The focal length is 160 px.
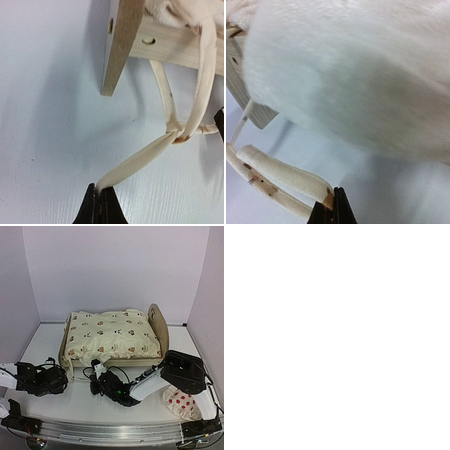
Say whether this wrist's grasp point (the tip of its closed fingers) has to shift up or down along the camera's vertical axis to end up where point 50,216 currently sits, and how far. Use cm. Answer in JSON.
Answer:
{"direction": "down", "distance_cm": 7.5}

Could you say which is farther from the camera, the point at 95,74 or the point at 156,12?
the point at 95,74

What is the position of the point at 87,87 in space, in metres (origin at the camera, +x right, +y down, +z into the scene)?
(-0.029, -0.030, 0.191)

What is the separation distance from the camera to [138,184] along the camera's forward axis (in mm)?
174

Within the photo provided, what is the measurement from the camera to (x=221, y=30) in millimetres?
78

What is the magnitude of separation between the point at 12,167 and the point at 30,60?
0.143m

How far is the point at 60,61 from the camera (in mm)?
194

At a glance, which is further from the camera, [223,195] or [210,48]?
[223,195]

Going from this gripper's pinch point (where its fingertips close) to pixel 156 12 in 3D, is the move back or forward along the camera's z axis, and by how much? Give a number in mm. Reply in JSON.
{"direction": "back", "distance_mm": 22}

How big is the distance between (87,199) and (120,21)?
0.093 meters

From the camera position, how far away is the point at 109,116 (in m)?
0.186

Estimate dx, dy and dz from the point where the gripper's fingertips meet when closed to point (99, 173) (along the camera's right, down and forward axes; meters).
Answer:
(-0.008, 0.018, 0.078)

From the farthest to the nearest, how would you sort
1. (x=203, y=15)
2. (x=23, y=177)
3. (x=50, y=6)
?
(x=50, y=6) > (x=23, y=177) > (x=203, y=15)

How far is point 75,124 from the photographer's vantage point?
7.06 inches

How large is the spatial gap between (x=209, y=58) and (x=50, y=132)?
0.554 feet

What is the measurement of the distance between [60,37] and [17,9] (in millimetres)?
120

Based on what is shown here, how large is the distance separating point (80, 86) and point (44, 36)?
3.92 inches

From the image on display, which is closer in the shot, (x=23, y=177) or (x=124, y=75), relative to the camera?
(x=23, y=177)

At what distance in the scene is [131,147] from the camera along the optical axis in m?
0.182

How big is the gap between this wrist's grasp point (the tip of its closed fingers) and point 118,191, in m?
0.088

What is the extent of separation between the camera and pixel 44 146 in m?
0.169

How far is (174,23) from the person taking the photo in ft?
0.249

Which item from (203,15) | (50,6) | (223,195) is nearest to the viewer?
(203,15)

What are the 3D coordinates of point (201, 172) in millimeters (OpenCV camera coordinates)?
(125, 83, 186)

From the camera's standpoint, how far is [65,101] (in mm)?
184

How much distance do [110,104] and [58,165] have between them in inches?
3.69

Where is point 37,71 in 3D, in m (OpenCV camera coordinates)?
(-0.096, -0.053, 0.187)
